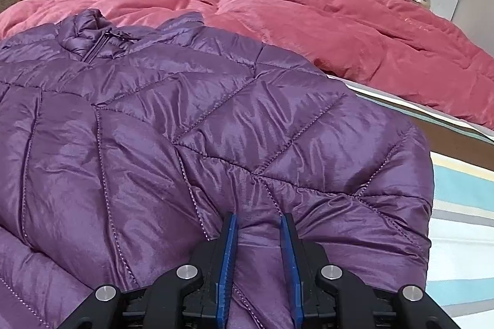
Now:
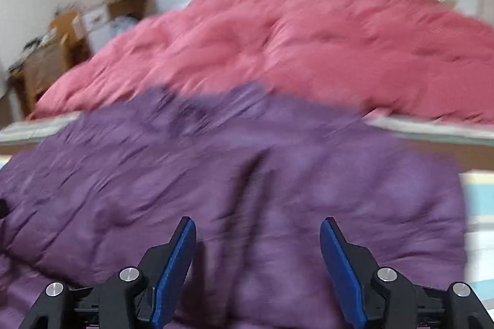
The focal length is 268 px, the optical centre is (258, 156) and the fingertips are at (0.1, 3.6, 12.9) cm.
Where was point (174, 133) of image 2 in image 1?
[91, 54]
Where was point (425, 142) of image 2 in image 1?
[380, 105]
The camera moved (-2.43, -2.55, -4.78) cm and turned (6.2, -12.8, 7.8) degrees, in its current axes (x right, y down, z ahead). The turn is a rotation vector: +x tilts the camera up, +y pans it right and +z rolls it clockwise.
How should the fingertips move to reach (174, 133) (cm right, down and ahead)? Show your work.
In image 1: (91, 54)
Lens distortion: too large to triangulate
Estimated depth ≈ 28.2 cm
Right of the camera ≈ -9.2 cm
Down from the camera ≈ -2.5 cm
Offset = (right, down, depth) - fingertips = (-9.2, -2.5, 28.2) - (0.1, 3.6, 12.9) = (-9.3, -6.1, 15.3) cm
Is that point where the fingertips would close? no
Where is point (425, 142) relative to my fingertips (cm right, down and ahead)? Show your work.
In image 1: (380, 105)
Lens distortion: too large to triangulate
Estimated depth ≈ 25.8 cm
Right of the camera ≈ 18.7 cm
Down from the camera ≈ -1.7 cm
Offset = (right, down, depth) - fingertips = (18.7, -1.7, 25.8) - (0.1, 3.6, 12.9) = (18.6, -5.3, 12.9) cm
Is that point where the fingertips would close? no
